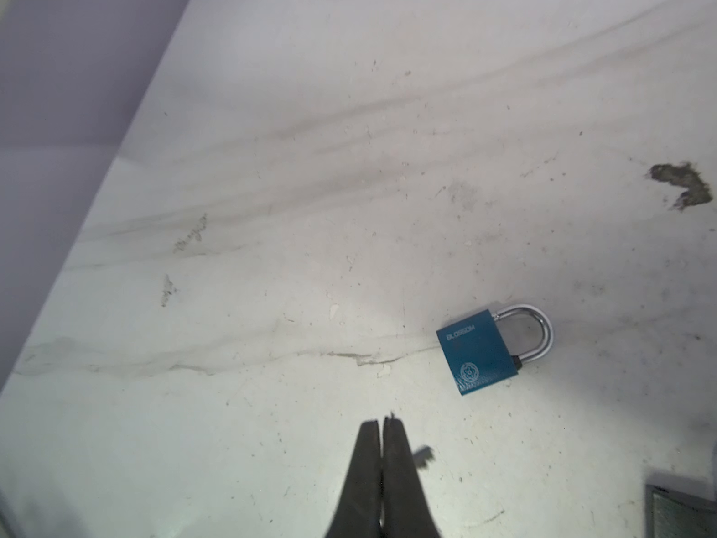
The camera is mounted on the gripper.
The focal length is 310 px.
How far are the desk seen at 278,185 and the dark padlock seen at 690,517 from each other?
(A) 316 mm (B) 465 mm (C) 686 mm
A
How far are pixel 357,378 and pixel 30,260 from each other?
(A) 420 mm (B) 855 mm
A
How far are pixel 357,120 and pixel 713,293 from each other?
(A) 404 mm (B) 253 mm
B
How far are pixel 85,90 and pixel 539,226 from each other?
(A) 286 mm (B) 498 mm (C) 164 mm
B
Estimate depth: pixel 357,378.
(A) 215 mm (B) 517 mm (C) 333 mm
A
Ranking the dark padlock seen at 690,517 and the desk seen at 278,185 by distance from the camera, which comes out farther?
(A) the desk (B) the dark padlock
A
